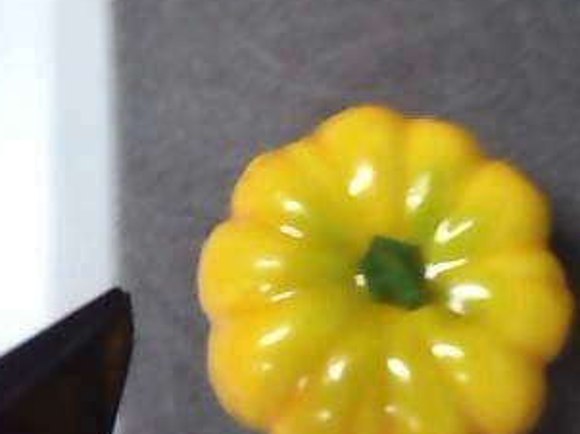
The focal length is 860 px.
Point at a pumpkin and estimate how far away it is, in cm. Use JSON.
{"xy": [386, 292], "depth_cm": 15.7}
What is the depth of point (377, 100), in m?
0.236
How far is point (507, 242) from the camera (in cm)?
16.4
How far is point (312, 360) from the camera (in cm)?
15.0
